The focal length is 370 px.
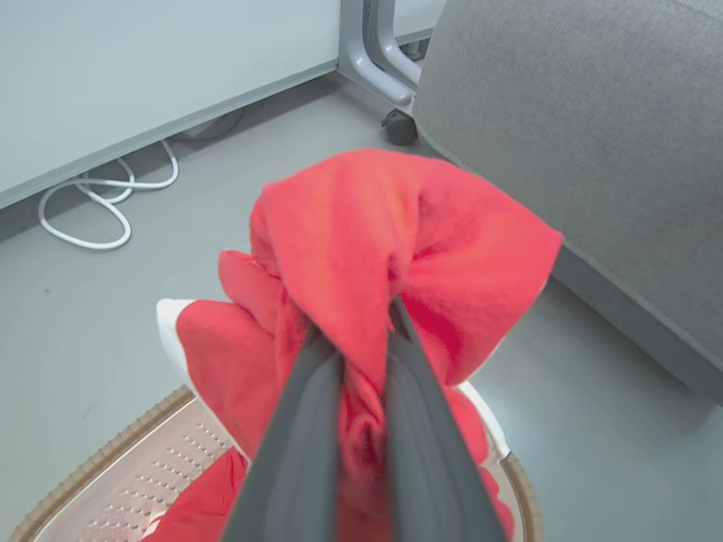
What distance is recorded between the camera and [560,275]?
0.442m

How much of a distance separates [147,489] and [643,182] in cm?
46.8

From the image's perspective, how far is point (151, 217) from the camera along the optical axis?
524mm

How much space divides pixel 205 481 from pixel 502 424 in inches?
11.87

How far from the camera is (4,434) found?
1.209 feet

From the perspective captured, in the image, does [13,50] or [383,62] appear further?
[383,62]

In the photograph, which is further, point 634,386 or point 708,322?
point 634,386

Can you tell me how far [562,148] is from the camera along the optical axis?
33.9 cm

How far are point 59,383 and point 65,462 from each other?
0.085m

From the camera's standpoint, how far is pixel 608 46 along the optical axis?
27.7cm

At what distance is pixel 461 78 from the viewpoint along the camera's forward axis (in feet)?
1.282

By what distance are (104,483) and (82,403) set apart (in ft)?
0.650

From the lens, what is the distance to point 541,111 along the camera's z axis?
1.107 feet

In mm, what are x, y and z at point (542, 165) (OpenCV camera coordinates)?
(184, -107, 364)

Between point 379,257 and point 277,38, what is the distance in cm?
58.4

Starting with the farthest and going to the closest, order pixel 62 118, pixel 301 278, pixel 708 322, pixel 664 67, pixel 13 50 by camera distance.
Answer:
1. pixel 62 118
2. pixel 13 50
3. pixel 708 322
4. pixel 664 67
5. pixel 301 278

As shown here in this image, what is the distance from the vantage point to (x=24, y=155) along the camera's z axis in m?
0.419

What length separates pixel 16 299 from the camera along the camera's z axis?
1.462 ft

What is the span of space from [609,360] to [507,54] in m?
0.380

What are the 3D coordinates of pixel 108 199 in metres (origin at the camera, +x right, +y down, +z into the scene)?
(-0.368, -0.105, 0.533)

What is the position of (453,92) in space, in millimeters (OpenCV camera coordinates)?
(105, -202, 407)

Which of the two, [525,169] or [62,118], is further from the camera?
[62,118]

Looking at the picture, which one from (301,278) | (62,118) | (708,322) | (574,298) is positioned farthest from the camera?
(574,298)
